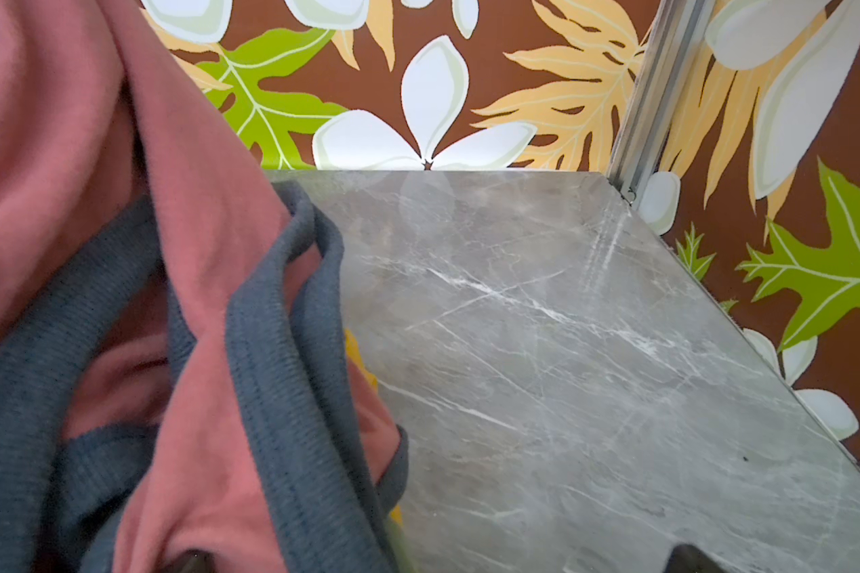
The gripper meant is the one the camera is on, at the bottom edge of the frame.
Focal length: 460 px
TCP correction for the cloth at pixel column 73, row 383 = 3.1 in to the left, 1.2 in up.
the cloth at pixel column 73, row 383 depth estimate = 3.9 in.
